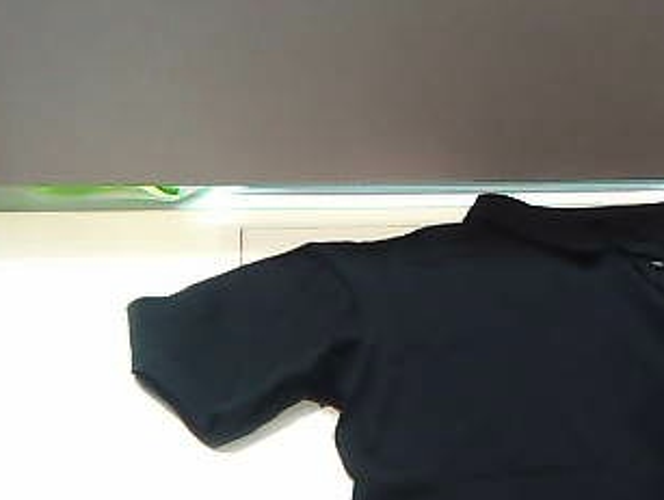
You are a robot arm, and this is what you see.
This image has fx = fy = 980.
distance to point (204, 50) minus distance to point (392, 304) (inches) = 5.6
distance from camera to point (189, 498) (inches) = 16.2
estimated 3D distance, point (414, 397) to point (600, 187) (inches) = 15.1
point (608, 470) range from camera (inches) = 16.3
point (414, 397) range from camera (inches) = 19.0
